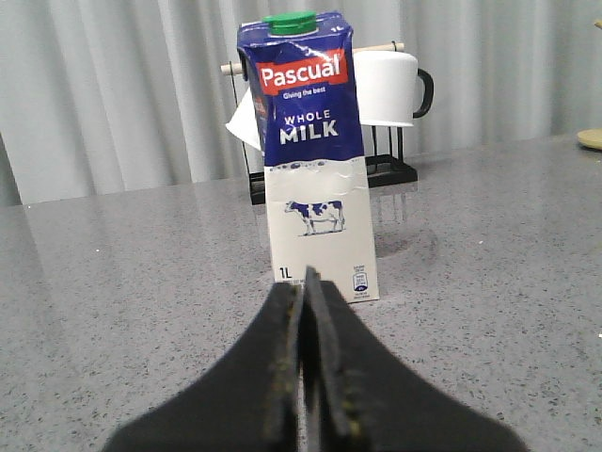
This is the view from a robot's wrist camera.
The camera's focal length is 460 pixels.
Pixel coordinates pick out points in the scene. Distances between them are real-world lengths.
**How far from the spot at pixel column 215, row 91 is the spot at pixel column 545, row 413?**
66.2 cm

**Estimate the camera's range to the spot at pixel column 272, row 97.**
28.9 cm

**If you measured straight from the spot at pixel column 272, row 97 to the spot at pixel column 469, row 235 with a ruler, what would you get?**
24.9 cm

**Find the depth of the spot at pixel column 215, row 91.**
76.2 cm

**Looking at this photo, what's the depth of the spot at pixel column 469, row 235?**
43.7 cm

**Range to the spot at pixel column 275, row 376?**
7.2 cm

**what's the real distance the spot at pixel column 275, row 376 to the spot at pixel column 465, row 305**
28.1 cm

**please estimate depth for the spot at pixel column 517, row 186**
55.6 cm

